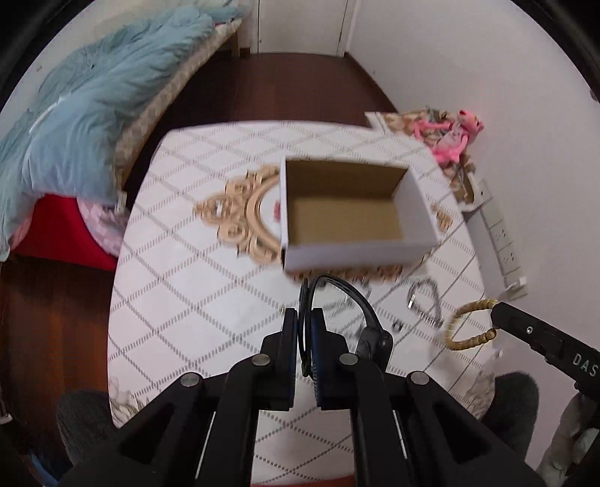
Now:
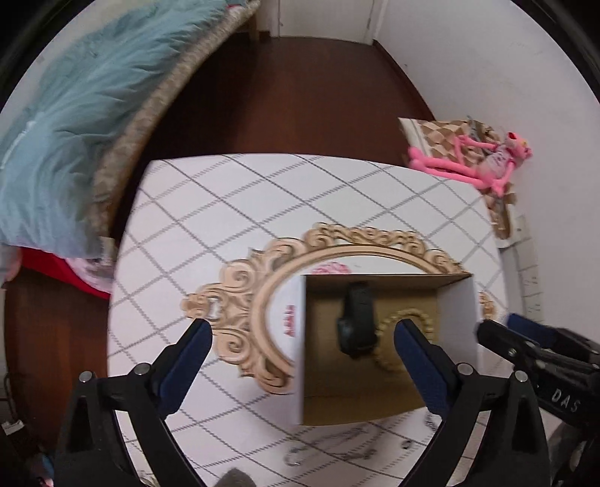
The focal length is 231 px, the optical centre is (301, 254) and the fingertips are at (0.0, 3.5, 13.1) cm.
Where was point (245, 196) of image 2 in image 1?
[240, 145]
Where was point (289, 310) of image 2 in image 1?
[276, 205]
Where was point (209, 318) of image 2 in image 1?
[214, 216]
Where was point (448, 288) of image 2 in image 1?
[397, 188]
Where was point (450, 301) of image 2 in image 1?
[401, 197]
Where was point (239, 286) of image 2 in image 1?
[237, 193]
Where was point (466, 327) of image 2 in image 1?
[416, 207]
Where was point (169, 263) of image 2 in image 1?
[182, 185]
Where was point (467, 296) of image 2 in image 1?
[411, 186]
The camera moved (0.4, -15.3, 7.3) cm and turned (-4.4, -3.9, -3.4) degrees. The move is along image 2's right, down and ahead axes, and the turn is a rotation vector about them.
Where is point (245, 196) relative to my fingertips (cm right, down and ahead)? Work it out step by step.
Match in image 1: (240, 145)
Lens distortion: too large to triangulate
Depth by eye ~ 27.8 cm
Right of the camera ~ -7.0 cm
Down from the camera ~ -7.3 cm
Offset = (right, down, depth) - fingertips = (-7.0, -7.3, 27.8) - (0.0, 3.5, 13.1) = (-7.0, -10.8, 14.7) cm
Between the fingers? no
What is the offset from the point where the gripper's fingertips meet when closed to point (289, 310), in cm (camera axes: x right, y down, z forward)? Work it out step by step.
Match in image 1: (276, 205)
Lens distortion: small
With the camera's turn undone = (276, 205) rotated by (4.4, 3.9, 3.4) degrees = (295, 185)
Disparity in y = 185 - 310 = -125 px
Pixels from centre = 185 - 254 = -69 px
Depth = (focal length * move down - pixels from centre * move ahead) / disparity = (231 * (-15.3) - (-69) * 7.3) / (-125) = (-3534.3 - (-503.7)) / (-125) = -3030.6 / (-125) = 24.2 cm
Right of the camera = (x - centre x) * depth / focal length = (289 - 301) * 24.2 / 231 = -1.3 cm
Down from the camera = (y - centre y) * depth / focal length = (310 - 254) * 24.2 / 231 = 5.9 cm
Offset = (right, down, depth) - fingertips = (-1.3, 5.9, 24.2) - (0.0, 3.5, 13.1) = (-1.3, 2.4, 11.1) cm
Between the fingers? no
